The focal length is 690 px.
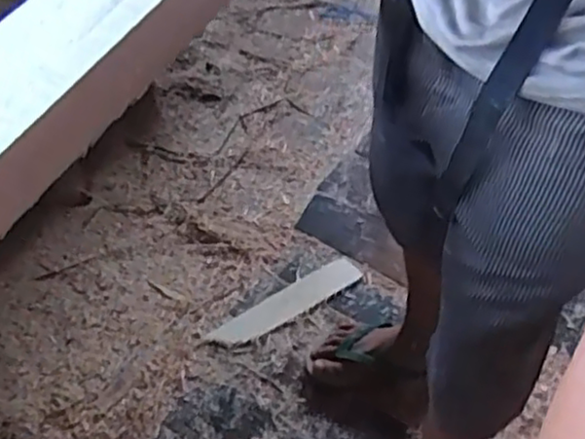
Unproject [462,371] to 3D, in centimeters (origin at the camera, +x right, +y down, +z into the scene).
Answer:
(18.9, 16.9, 77.3)

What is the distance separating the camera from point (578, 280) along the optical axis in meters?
0.67

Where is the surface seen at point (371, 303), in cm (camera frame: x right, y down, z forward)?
(15.1, 16.1, 132.6)

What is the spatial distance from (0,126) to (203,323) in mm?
894

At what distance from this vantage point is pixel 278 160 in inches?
61.36

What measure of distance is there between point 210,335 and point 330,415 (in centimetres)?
26.7

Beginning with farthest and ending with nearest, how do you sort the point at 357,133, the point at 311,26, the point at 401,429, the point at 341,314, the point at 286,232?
the point at 311,26, the point at 357,133, the point at 286,232, the point at 341,314, the point at 401,429

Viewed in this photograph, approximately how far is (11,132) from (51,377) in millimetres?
893

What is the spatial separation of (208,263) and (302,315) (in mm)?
230

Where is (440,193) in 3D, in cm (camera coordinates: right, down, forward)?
(14.3, -2.5, 67.0)

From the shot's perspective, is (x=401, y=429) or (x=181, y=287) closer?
(x=401, y=429)

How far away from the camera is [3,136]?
1.463 ft

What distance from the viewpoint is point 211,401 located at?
1203mm

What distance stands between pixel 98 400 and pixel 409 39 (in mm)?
855

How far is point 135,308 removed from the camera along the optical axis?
1323mm

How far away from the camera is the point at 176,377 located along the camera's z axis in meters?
1.23

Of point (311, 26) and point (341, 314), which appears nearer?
point (341, 314)

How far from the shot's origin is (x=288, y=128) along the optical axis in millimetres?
1610

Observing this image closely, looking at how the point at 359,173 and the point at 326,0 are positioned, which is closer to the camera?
the point at 359,173

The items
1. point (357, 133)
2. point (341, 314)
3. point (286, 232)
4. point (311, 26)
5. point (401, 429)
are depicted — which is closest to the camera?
point (401, 429)

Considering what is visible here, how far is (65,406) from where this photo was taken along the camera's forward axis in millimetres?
1198

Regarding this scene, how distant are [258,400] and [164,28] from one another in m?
0.80

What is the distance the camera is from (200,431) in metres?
1.17
